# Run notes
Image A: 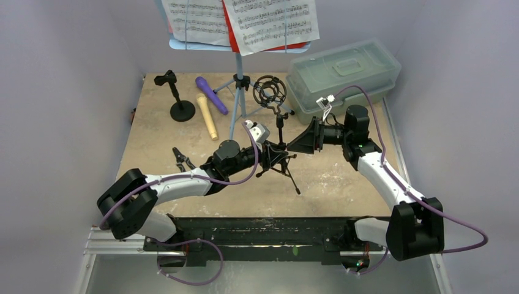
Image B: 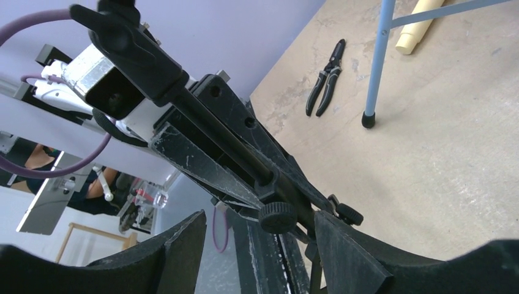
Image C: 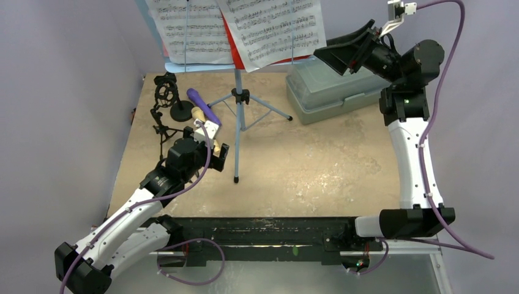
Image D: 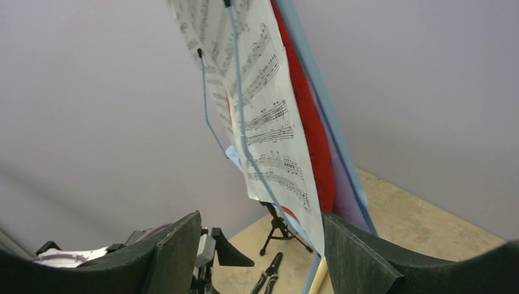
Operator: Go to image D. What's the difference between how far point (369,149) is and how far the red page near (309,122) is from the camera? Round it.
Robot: Approximately 73cm
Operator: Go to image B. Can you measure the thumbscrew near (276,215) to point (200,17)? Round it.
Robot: Approximately 67cm
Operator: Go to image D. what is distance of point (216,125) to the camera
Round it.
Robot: Approximately 86cm
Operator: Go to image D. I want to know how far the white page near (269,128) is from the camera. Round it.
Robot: Approximately 19cm
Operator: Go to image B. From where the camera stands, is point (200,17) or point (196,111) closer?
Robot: Point (196,111)
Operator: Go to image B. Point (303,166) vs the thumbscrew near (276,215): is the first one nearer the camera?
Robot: No
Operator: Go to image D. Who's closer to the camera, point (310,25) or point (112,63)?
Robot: Point (112,63)
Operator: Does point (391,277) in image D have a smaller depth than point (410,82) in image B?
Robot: Yes
